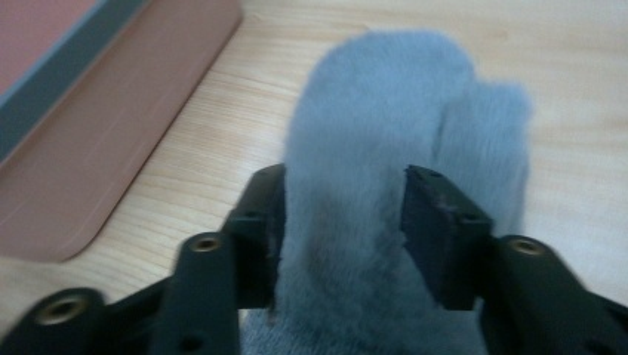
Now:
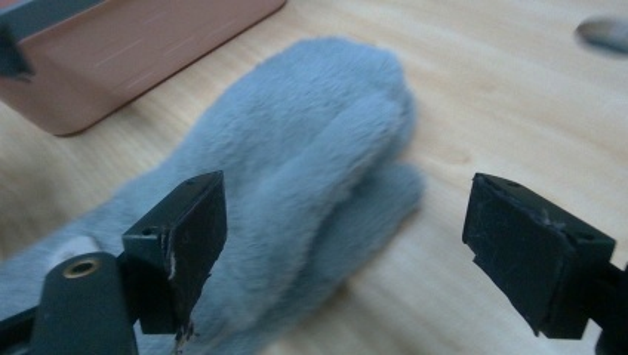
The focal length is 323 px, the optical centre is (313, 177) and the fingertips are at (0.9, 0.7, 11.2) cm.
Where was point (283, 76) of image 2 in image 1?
[360, 94]
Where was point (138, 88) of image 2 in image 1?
[134, 166]
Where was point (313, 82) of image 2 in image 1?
[397, 90]
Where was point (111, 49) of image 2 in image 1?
[97, 134]
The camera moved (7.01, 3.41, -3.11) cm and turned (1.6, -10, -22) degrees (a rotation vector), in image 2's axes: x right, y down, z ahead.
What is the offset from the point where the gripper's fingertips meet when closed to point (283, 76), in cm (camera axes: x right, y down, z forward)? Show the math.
Match in image 1: (360, 94)
Lens distortion: small
Without the rotation = (360, 94) rotated by (-1.6, 10, 22) degrees = (446, 135)
Parallax in x = 446 - 283 = 163 px
Pixels from centre = 446 - 313 = 133 px
Depth = (focal length * move right - pixels from centre * move ahead) / parallax = (323 * 7.01 - 133 * (-3.11)) / 163 = (2264.23 - (-413.63)) / 163 = 2677.86 / 163 = 16.4 cm
Right of the camera = (x - centre x) * depth / focal length = (283 - 313) * 16.4 / 323 = -1.5 cm
Down from the camera = (y - centre y) * depth / focal length = (76 - 177) * 16.4 / 323 = -5.1 cm
From the fingertips = (right, down, depth) - fingertips = (-1.5, -5.1, 16.4) - (0.9, 0.7, 11.2) = (-2.4, -5.8, 5.2) cm
If I closed now, would that point be between the fingertips? no
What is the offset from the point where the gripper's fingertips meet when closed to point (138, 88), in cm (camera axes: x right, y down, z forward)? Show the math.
Match in image 1: (134, 166)
Lens distortion: small
Without the rotation = (134, 166) rotated by (-1.6, 10, 22) degrees = (215, 124)
Parallax in x = 215 - 138 = 77 px
Pixels from centre = 215 - 313 = -98 px
Depth = (focal length * move right - pixels from centre * move ahead) / parallax = (323 * 7.01 - (-98) * (-3.11)) / 77 = (2264.23 - 304.78) / 77 = 1959.45 / 77 = 25.4 cm
Right of the camera = (x - centre x) * depth / focal length = (138 - 313) * 25.4 / 323 = -13.8 cm
Down from the camera = (y - centre y) * depth / focal length = (88 - 177) * 25.4 / 323 = -7.0 cm
From the fingertips = (right, down, depth) - fingertips = (-13.8, -7.0, 25.4) - (0.9, 0.7, 11.2) = (-14.7, -7.7, 14.2) cm
If I closed now, would that point be between the fingertips? no
